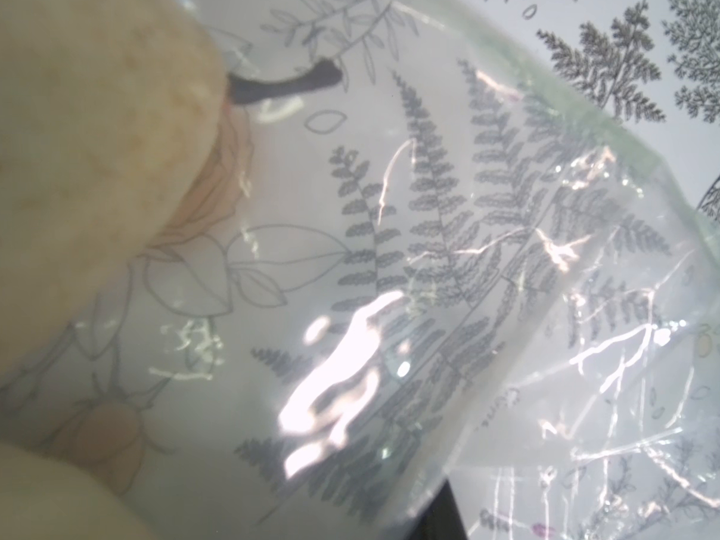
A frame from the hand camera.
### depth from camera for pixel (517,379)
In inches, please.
I'd estimate 4.0 in.

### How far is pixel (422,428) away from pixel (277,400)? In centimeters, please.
Somewhere around 3.5 cm.

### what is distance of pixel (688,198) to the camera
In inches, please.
The depth is 4.4 in.

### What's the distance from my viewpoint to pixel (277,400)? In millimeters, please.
Roughly 92 mm from the viewpoint.

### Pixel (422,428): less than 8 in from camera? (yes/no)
Yes

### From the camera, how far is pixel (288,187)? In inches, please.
Depth: 3.6 in.

